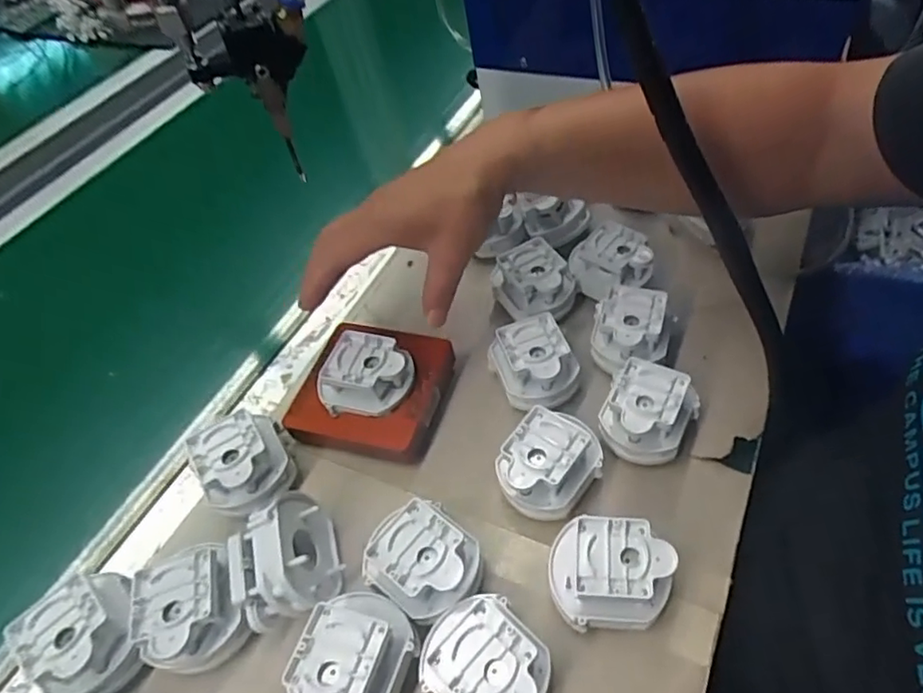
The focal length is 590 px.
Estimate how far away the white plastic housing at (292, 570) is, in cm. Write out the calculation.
Opposite edges: (230, 593), (336, 533)
Real span ≈ 7.4 cm
Span in pixels = √((336 − 230)² + (593 − 533)²) = 122 px
Depth = focal length × real span ÷ span in pixels = 590 × 7.4 ÷ 122 = 35.8 cm
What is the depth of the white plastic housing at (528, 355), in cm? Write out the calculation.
Opposite edges: (512, 322), (557, 408)
Real span ≈ 7.2 cm
Span in pixels = √((557 − 512)² + (408 − 322)²) = 97 px
Depth = focal length × real span ÷ span in pixels = 590 × 7.2 ÷ 97 = 43.8 cm
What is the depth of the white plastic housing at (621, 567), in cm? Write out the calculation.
Opposite edges: (548, 568), (677, 568)
Real span ≈ 7.7 cm
Span in pixels = 677 − 548 = 129 px
Depth = focal length × real span ÷ span in pixels = 590 × 7.7 ÷ 129 = 35.2 cm
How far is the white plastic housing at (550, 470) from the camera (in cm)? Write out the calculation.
Opposite edges: (584, 423), (513, 507)
Real span ≈ 7.4 cm
Span in pixels = √((584 − 513)² + (507 − 423)²) = 110 px
Depth = focal length × real span ÷ span in pixels = 590 × 7.4 ÷ 110 = 39.7 cm
